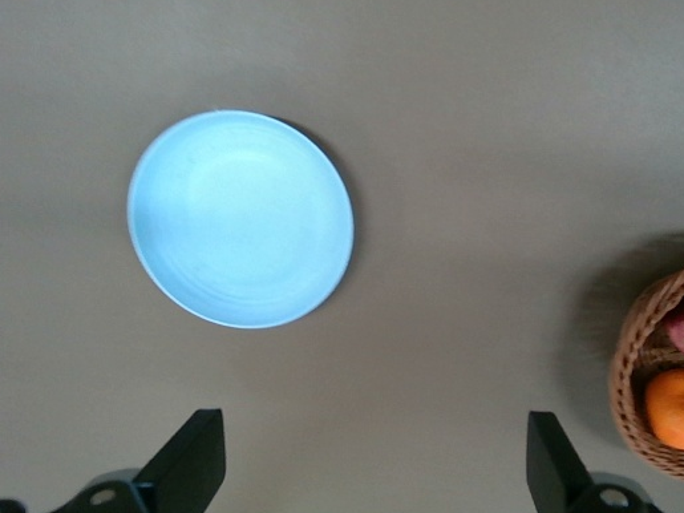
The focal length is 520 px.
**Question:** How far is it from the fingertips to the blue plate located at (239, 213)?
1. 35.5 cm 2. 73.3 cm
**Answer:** 1. 35.5 cm

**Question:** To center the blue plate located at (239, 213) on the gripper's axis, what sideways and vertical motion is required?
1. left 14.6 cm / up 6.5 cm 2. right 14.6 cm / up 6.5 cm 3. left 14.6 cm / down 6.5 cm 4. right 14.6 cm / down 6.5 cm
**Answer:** 1. left 14.6 cm / up 6.5 cm

